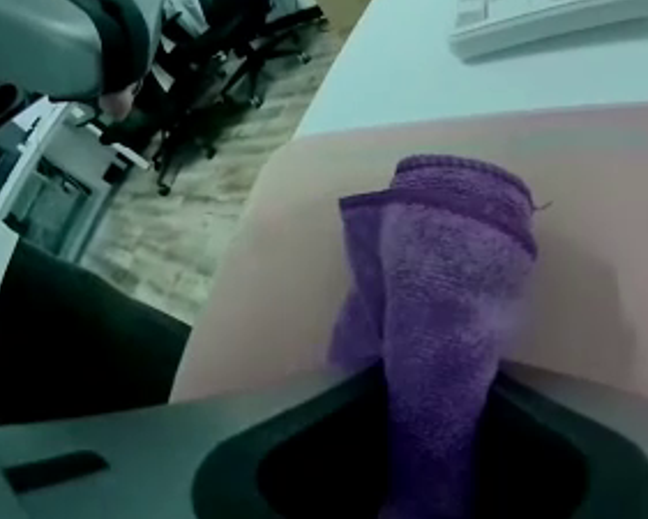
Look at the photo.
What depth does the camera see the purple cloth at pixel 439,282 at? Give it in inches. 3.5 inches
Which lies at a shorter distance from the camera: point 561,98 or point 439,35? point 561,98
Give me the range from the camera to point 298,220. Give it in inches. 7.8 inches
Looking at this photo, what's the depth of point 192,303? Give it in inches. 62.3 inches
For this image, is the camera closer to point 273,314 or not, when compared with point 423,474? no
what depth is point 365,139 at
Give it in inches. 7.7 inches
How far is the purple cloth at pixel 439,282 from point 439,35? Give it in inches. 7.9 inches
